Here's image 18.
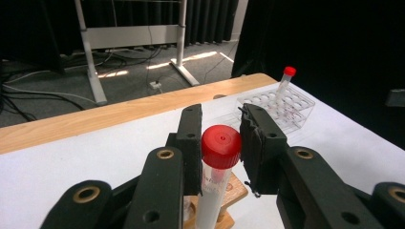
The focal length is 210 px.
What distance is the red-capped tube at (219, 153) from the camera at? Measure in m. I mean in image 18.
0.09 meters

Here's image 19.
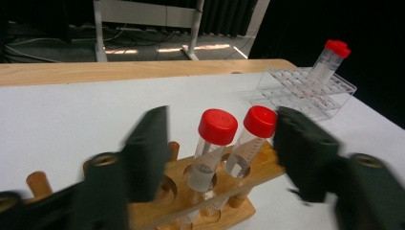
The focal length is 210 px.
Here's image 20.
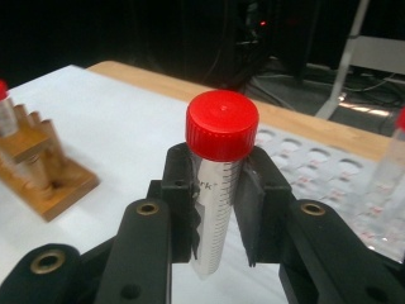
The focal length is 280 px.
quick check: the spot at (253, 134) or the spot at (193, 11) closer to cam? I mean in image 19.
the spot at (253, 134)

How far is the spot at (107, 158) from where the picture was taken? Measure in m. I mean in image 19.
0.07 meters

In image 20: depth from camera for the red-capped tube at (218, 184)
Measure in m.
0.08 meters

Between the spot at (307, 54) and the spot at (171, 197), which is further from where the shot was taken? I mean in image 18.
the spot at (307, 54)

